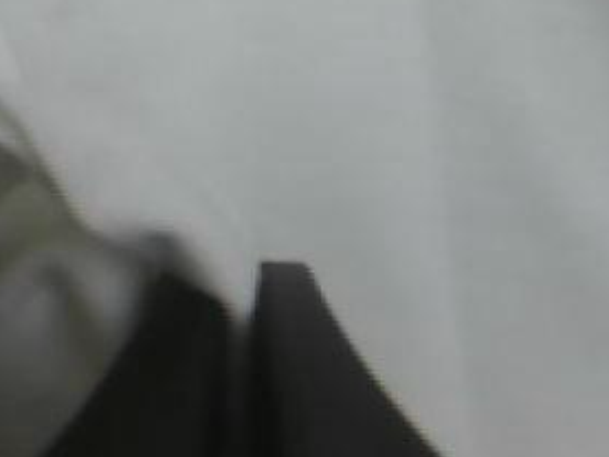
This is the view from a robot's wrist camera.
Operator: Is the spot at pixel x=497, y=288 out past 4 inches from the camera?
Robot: yes
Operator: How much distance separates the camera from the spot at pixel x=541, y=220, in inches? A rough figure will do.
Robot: About 6 inches from the camera.
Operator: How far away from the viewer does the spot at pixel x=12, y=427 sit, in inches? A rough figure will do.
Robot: The depth is 5 inches.
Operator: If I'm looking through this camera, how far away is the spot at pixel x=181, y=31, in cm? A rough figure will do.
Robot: Looks like 14 centimeters.
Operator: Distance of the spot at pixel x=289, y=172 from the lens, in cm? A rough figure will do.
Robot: I'd estimate 15 centimeters.
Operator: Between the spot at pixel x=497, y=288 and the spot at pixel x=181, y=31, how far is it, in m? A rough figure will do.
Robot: That's roughly 0.06 meters.
